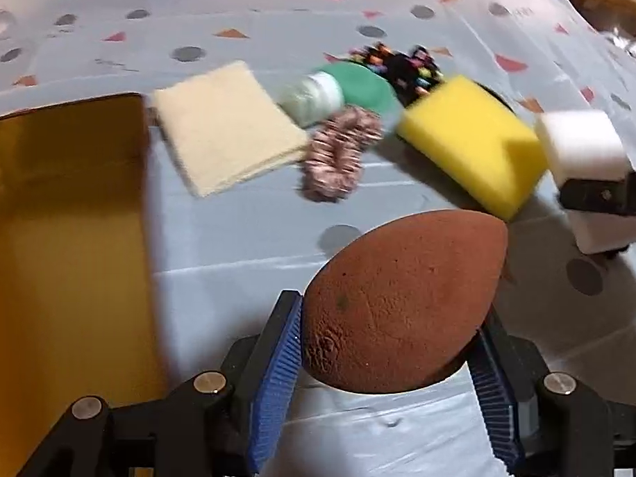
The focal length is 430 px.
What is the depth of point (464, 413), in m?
0.187
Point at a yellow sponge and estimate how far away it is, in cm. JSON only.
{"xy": [469, 146], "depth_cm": 28.5}
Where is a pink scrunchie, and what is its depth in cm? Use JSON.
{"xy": [341, 153], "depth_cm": 28.5}
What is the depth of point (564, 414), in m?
0.064
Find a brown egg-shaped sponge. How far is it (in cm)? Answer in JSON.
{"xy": [403, 299], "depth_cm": 10.2}
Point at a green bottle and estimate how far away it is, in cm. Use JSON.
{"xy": [337, 94], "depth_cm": 30.8}
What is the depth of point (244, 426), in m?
0.065
